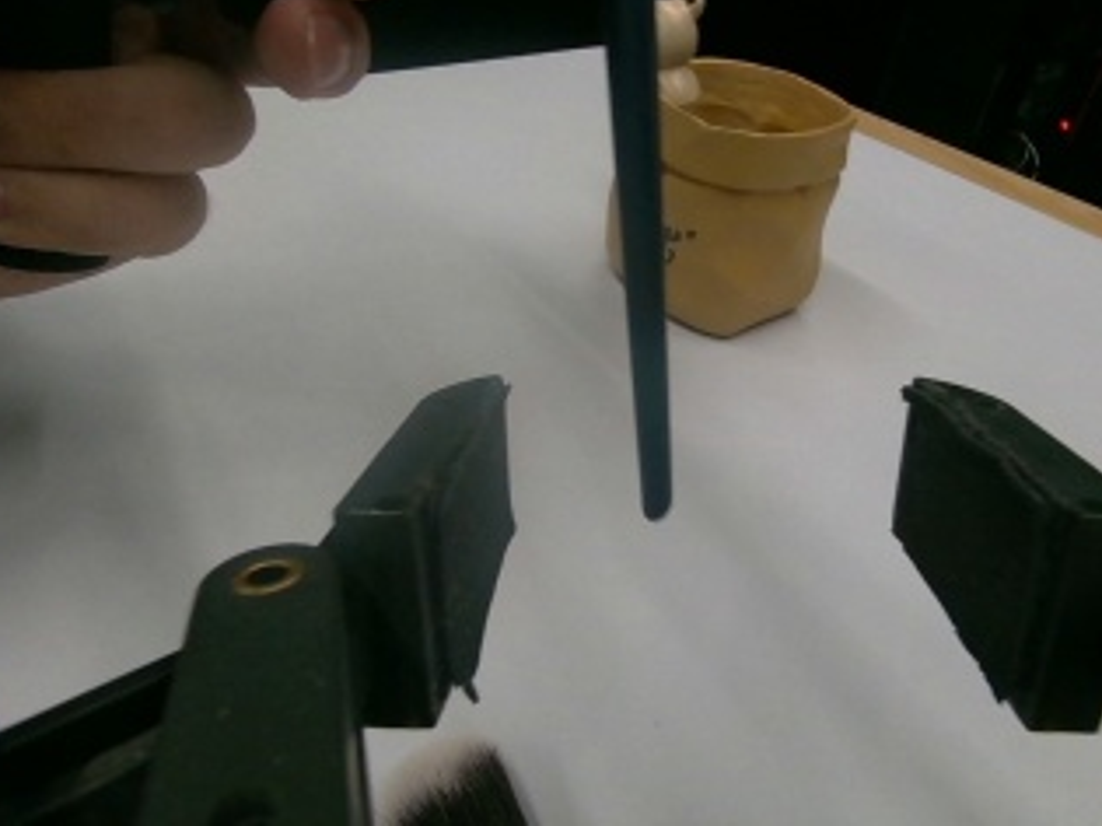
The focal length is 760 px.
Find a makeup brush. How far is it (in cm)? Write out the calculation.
Position in the image: (453, 789)
Opposite edges: (393, 782), (512, 782)
Size in the image = 512 - 393 = 119 px
Real size: about 2.1 cm
Depth = focal length * real size / size in the image = 760 * 2.1 / 119 = 13.4 cm
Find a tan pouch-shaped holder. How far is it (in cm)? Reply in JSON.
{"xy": [757, 141], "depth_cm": 23.5}
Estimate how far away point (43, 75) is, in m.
0.14
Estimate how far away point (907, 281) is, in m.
0.33
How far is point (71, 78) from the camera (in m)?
0.14
